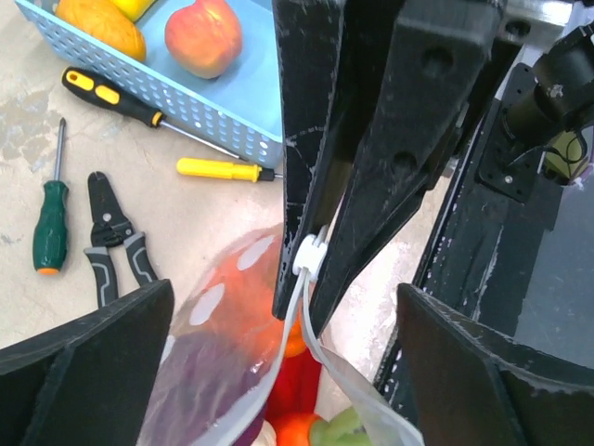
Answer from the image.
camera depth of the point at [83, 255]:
14.8 inches
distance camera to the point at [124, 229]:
15.0 inches
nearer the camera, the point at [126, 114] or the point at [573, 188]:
the point at [126, 114]
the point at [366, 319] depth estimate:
16.1 inches
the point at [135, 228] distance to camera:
15.4 inches
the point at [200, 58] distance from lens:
15.6 inches
